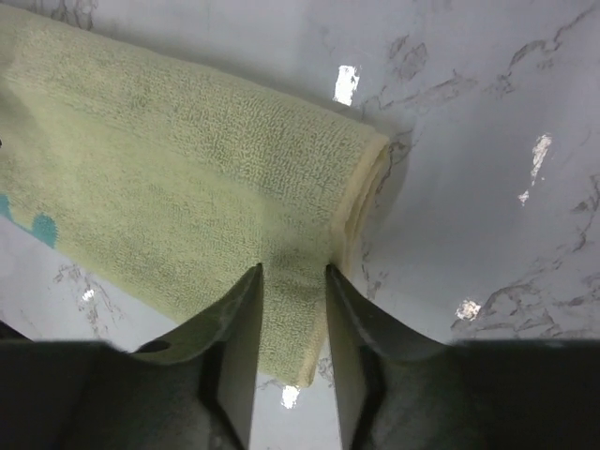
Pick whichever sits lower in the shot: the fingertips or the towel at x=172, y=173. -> The fingertips are lower in the shot.
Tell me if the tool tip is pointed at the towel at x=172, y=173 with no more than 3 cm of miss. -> no
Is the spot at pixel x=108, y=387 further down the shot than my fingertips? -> Yes.
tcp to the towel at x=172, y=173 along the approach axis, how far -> Roughly 40 mm ahead of the tips.
